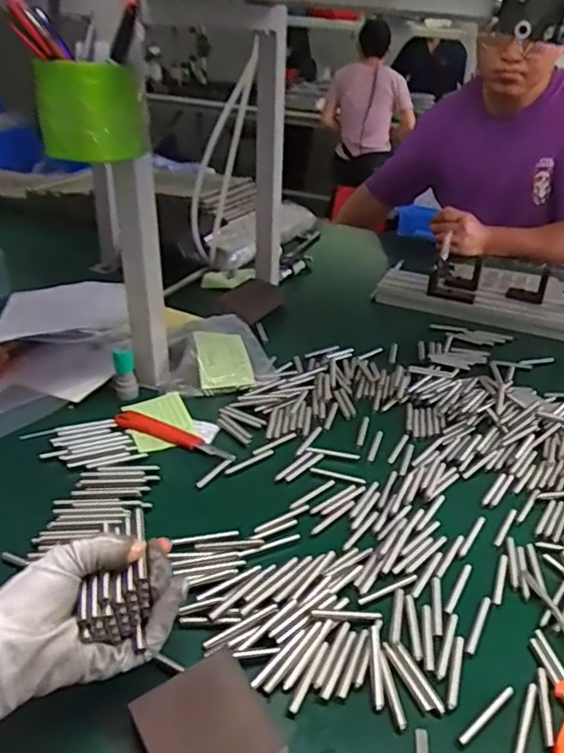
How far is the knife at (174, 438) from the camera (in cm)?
65.0
